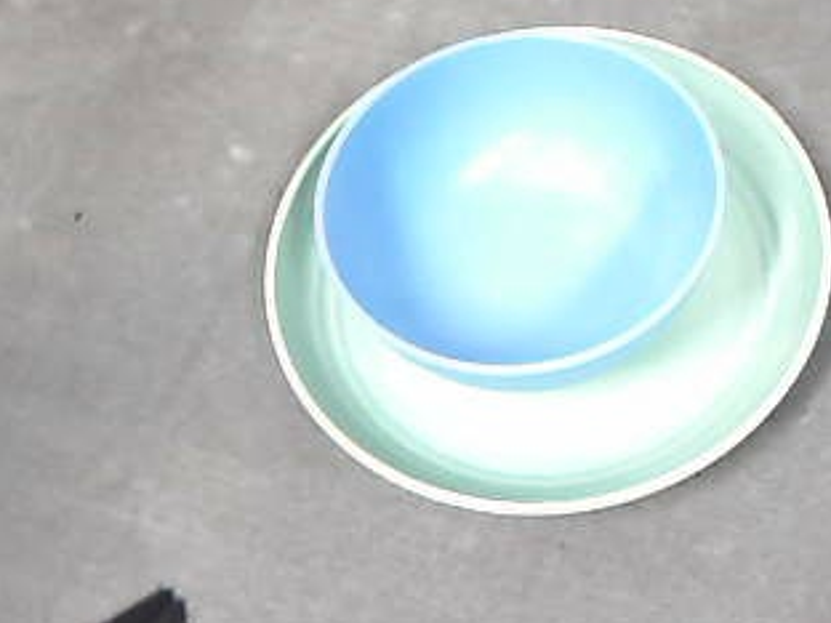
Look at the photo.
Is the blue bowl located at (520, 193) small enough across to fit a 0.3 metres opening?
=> yes
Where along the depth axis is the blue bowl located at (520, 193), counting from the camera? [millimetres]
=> Roughly 466 millimetres.
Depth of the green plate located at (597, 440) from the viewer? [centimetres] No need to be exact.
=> Its depth is about 41 centimetres.
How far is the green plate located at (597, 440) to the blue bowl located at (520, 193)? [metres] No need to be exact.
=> Looks like 0.11 metres.
